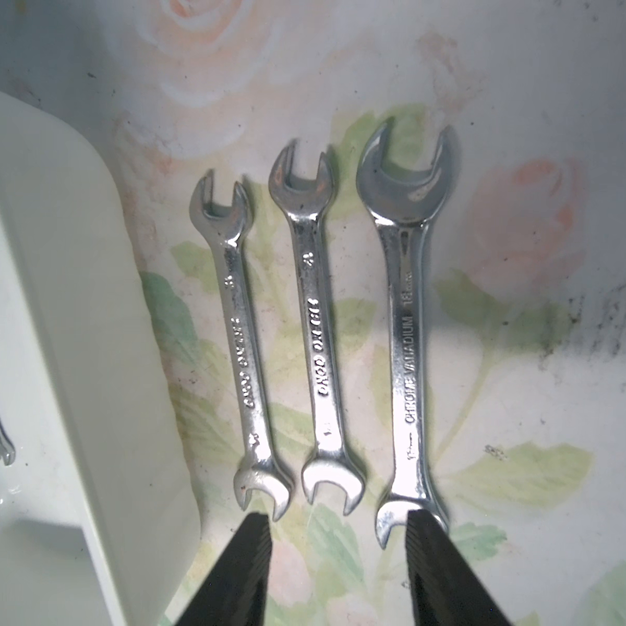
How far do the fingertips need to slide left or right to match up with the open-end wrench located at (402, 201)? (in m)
0.028 meters right
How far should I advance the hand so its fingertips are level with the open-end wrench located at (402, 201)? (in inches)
3.1 inches
